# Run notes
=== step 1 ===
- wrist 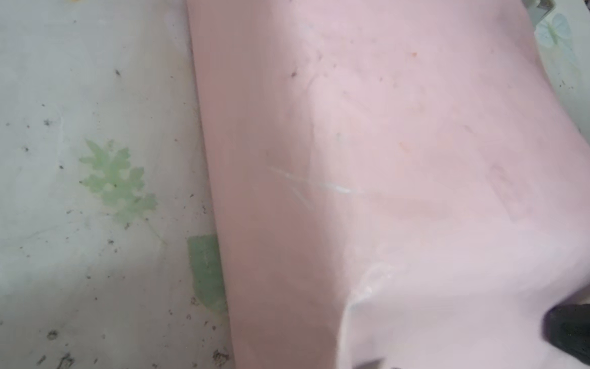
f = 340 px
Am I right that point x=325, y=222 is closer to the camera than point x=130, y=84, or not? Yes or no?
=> Yes.
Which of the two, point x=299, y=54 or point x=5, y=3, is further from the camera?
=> point x=5, y=3
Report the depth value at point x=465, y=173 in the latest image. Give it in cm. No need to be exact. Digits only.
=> 10
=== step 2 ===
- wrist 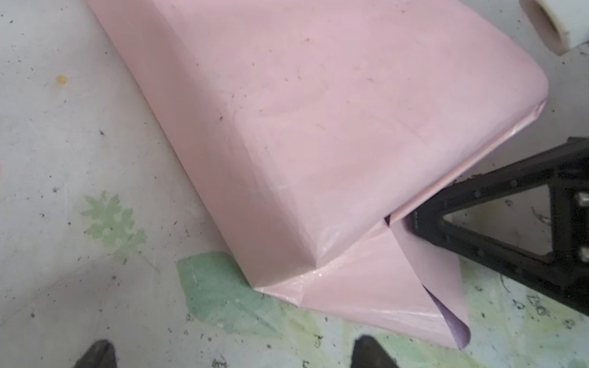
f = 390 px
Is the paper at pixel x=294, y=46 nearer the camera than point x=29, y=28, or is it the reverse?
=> paper at pixel x=294, y=46
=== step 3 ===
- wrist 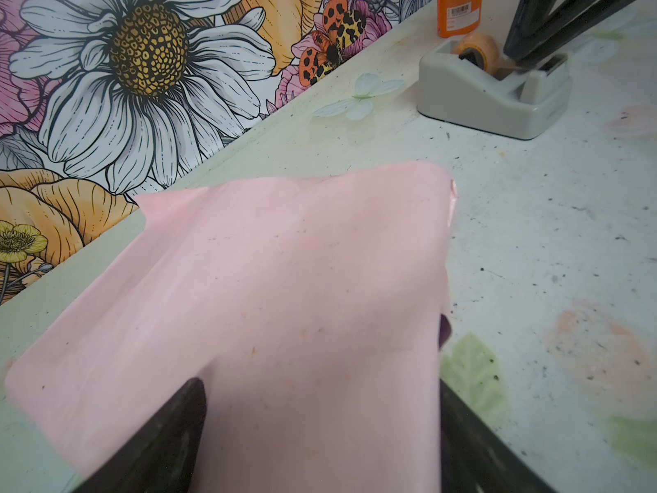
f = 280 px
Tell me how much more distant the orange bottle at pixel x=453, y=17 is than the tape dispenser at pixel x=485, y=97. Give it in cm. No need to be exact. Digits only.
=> 13
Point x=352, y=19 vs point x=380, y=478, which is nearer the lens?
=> point x=380, y=478
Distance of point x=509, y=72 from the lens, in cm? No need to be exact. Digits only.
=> 23
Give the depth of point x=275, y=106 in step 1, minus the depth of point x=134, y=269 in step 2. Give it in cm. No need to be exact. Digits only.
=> -8
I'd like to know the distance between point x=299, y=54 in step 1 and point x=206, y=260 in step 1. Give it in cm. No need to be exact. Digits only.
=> 9
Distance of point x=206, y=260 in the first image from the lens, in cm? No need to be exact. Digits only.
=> 14
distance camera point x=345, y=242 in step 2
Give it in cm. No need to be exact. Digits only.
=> 12
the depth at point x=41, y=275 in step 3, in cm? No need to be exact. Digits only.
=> 37
